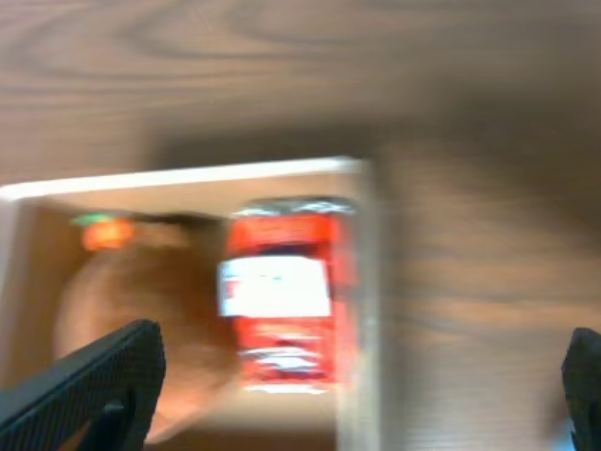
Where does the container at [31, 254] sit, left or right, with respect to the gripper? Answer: left
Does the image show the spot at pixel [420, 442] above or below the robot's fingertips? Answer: below
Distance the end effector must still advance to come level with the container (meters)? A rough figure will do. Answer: 0.14 m
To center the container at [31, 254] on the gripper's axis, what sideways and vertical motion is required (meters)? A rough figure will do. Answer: 0.18 m left; 0.06 m down
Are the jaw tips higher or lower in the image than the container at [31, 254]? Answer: lower
